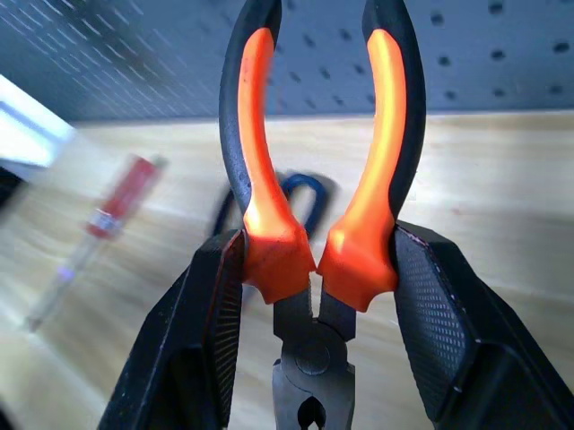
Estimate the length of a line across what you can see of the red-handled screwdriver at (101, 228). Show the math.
Real span ≈ 22.4 cm
Edge pixels: (26, 327), (157, 156)
Span in the image = √((157 − 26)² + (327 − 156)²) = 215 px
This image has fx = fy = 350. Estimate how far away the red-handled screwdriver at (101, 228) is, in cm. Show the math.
Distance = focal length × real span ÷ span in the image = 350 × 22.4 ÷ 215 = 36.5 cm
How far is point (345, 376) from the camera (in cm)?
8.7
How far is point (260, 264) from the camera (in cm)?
8.6
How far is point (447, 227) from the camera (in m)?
0.189
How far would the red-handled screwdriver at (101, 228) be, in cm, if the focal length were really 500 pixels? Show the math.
Distance = focal length × real span ÷ span in the image = 500 × 22.4 ÷ 215 = 52.1 cm
